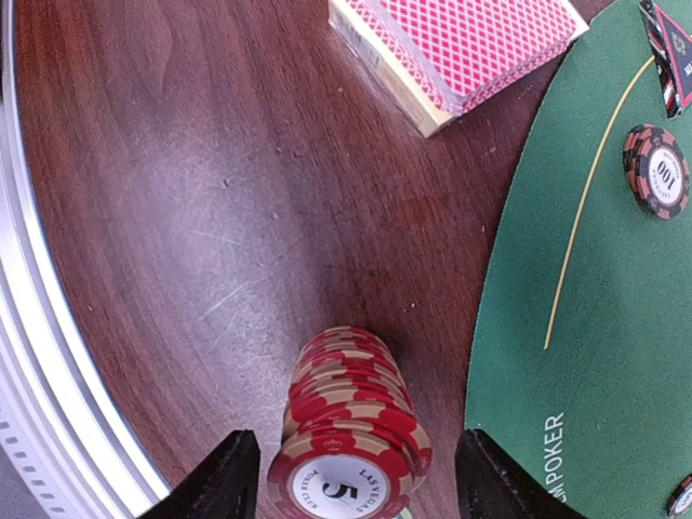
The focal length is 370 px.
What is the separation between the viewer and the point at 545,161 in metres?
0.135

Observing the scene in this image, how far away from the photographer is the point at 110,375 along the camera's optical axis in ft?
0.467

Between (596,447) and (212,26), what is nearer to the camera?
(212,26)

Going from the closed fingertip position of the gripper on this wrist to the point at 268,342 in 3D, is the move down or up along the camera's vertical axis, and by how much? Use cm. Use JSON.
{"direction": "up", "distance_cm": 2.0}

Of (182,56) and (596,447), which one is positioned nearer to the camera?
(182,56)

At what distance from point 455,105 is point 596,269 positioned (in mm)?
100

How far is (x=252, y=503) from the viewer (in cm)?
8.8

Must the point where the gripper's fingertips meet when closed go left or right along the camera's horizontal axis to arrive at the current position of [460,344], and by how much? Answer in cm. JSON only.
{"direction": "right", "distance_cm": 4.3}

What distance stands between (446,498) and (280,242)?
148mm

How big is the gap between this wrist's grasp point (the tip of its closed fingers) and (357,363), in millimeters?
27

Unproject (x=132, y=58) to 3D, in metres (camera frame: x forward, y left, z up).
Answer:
(0.128, 0.099, 0.089)

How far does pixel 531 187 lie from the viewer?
13.6 cm

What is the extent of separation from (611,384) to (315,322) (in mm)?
152

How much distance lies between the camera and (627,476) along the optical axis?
6.11 inches

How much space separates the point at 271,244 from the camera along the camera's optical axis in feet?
0.454

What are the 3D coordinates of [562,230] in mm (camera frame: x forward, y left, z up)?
(139, -90, 11)

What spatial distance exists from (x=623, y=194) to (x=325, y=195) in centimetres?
13.7

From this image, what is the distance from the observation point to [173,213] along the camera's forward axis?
0.447ft

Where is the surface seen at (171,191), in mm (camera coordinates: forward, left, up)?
(135, 73, 26)

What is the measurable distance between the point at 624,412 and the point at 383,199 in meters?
0.174

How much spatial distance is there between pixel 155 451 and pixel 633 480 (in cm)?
28.3

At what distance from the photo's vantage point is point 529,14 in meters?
0.096

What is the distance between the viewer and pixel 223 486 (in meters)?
0.070

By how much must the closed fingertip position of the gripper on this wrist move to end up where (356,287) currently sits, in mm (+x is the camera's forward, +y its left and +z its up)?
(49, 0, 43)
